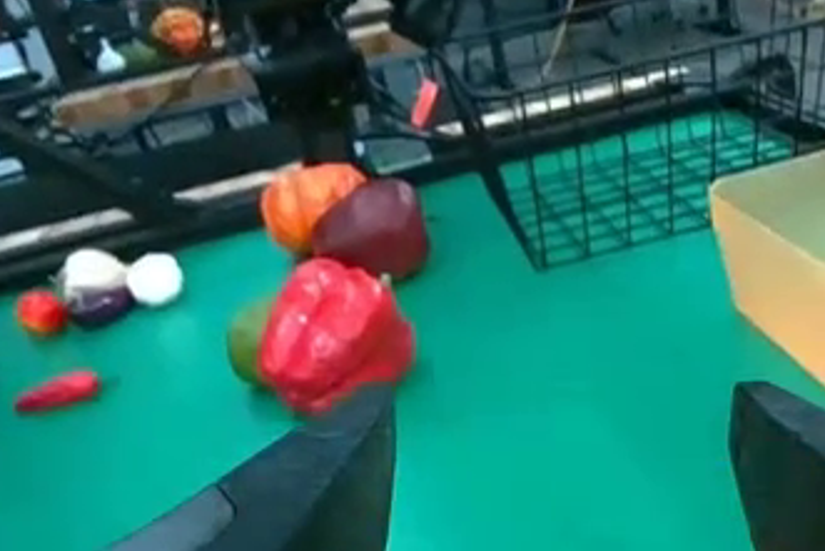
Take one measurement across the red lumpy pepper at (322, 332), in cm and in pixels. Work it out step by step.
Actual size ≈ 7.3 cm
Edge pixels: (259, 358), (398, 301)
Apparent size = √((398 − 259)² + (358 − 301)²) = 150 px
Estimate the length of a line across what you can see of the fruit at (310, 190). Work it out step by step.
Actual size ≈ 6.9 cm
Edge pixels: (273, 239), (331, 164)
Apparent size = √((331 − 273)² + (239 − 164)²) = 95 px
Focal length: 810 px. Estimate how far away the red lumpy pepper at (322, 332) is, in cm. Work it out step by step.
Depth = focal length × actual size / apparent size = 810 × 7.3 / 150 = 39.4 cm
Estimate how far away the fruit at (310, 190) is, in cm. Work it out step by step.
Depth = focal length × actual size / apparent size = 810 × 6.9 / 95 = 58.8 cm
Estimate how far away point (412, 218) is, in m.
0.529
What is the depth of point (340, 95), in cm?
67.1
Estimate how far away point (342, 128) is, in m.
0.678
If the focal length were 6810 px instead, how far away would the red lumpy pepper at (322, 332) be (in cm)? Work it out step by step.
Depth = focal length × actual size / apparent size = 6810 × 7.3 / 150 = 331.4 cm
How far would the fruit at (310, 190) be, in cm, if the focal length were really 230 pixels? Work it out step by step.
Depth = focal length × actual size / apparent size = 230 × 6.9 / 95 = 16.7 cm
